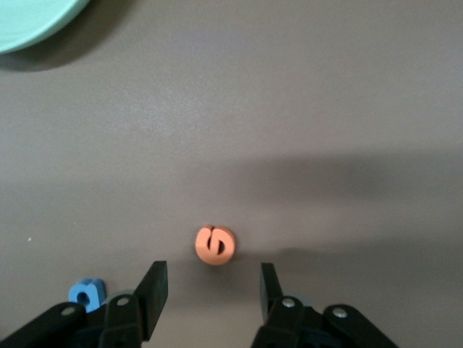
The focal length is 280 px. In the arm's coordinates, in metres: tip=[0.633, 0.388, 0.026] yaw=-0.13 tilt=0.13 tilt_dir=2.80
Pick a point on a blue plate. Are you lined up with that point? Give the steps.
Blue plate: at (27, 21)
Where the gripper would land: (221, 262)
Error right in the picture ≈ -0.120 m
Error up in the picture ≈ 0.158 m
Picture right, in the arm's axes = (cos(yaw), sin(yaw)) = (cos(-0.13), sin(-0.13)) = (0.992, -0.130)
Picture up, in the arm's axes = (-sin(yaw), cos(yaw)) = (0.130, 0.992)
Move = error right × picture right + error up × picture up = -0.120 × (0.992, -0.130) + 0.158 × (0.130, 0.992) = (-0.098, 0.172) m
Target = tip + move = (0.633, 0.388) + (-0.098, 0.172) = (0.535, 0.560) m
Distance to move = √((-0.098)² + 0.172²) = 0.198 m
Lined up (within 0.02 m)? 0.198 ≥ 0.02, so no
